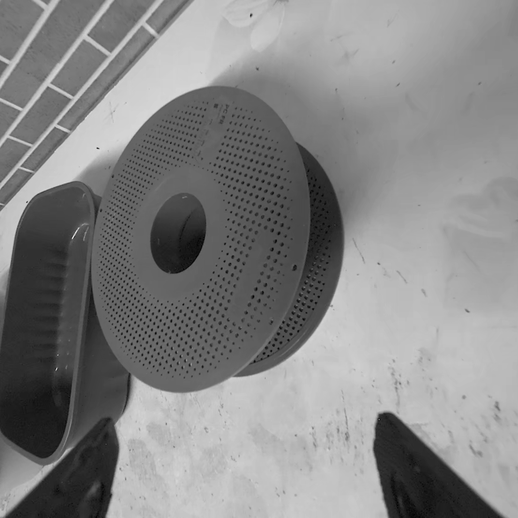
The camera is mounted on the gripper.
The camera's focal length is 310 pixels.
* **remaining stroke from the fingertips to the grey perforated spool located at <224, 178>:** 14.2 centimeters
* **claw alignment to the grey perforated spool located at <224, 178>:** left: 0.9 centimeters, up: 3.5 centimeters
